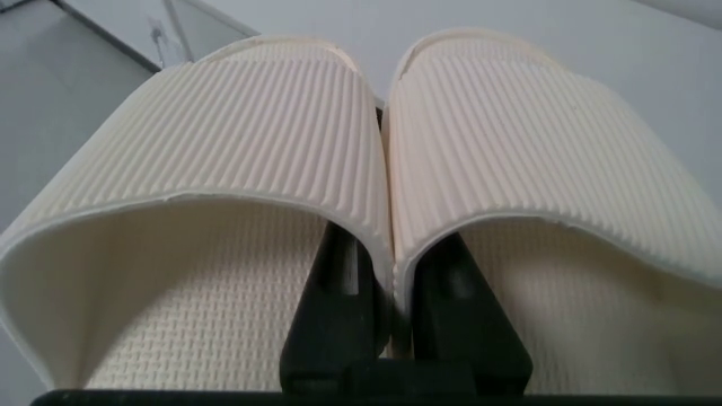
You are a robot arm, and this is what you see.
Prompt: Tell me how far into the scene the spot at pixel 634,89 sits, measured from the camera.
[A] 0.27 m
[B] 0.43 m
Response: B

